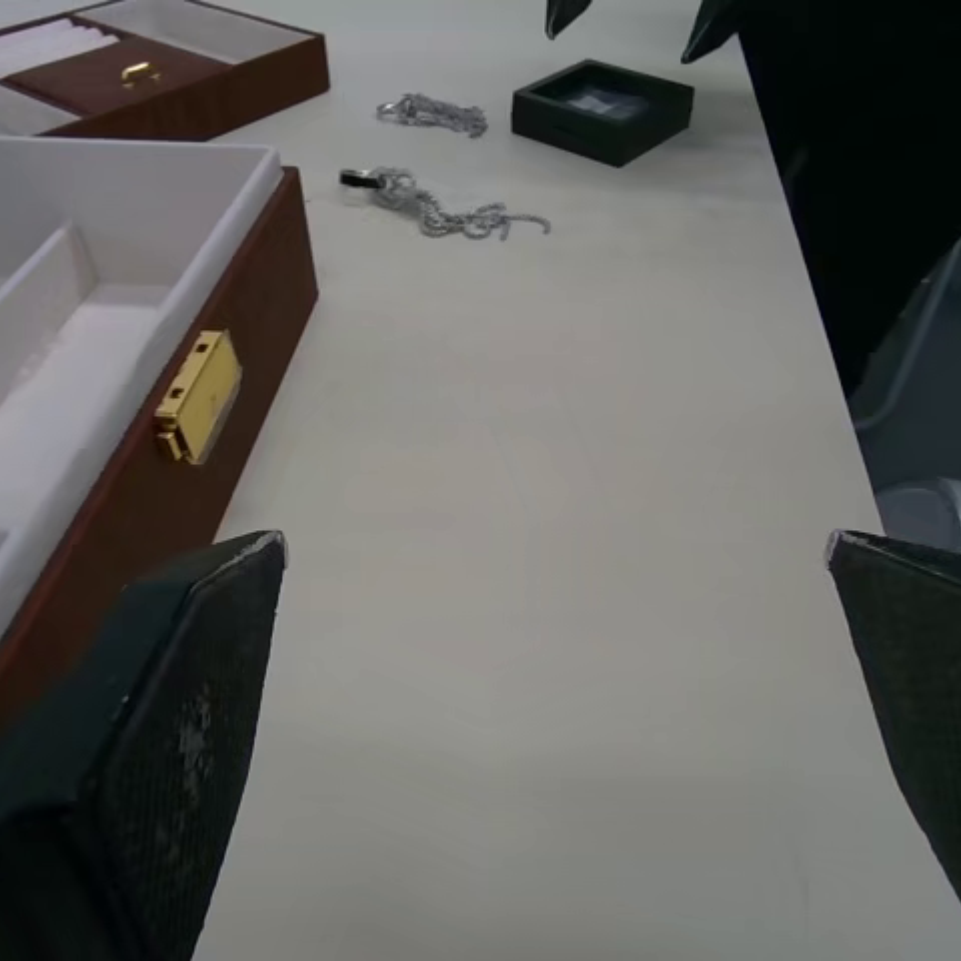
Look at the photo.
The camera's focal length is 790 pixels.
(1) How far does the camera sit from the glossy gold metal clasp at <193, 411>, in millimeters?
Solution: 189 mm
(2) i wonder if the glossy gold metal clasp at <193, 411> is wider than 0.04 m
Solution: No
